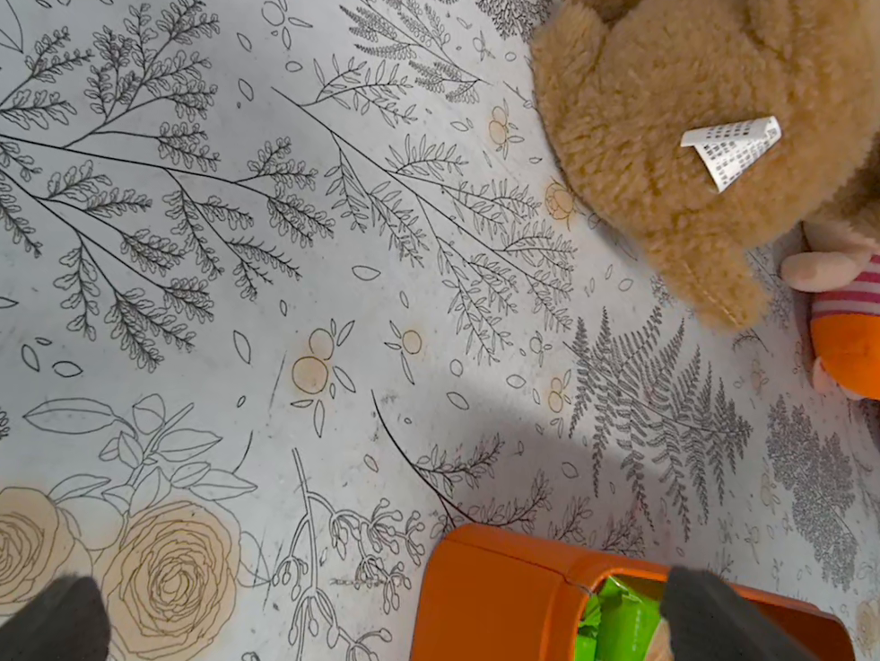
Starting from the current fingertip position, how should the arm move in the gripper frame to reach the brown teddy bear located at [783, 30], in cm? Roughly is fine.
14 cm right, 6 cm up and 16 cm forward from the fingertips.
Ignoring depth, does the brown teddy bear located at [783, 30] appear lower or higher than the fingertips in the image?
In the image, the brown teddy bear located at [783, 30] appears higher than the fingertips.
